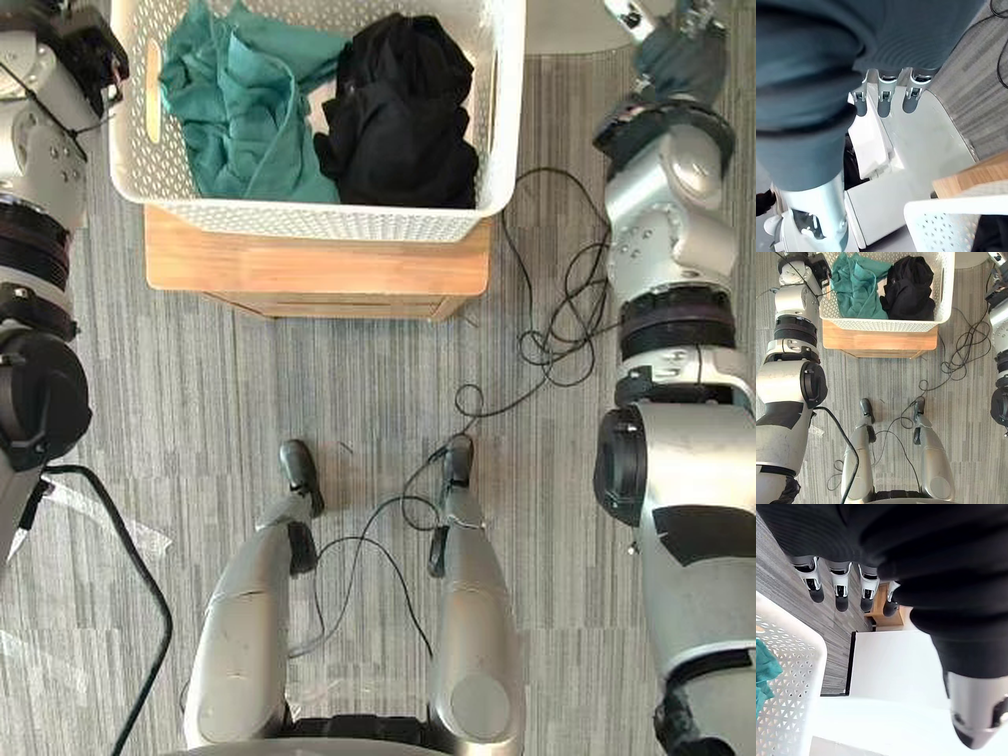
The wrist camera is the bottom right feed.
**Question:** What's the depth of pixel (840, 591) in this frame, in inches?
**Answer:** 6.5

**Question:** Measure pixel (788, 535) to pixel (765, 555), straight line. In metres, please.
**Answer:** 0.868

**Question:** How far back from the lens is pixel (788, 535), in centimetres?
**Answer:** 6.7

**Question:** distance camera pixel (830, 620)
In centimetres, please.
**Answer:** 114.1

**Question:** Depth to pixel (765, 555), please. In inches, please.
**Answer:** 28.1

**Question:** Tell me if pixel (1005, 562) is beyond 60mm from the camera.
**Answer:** No

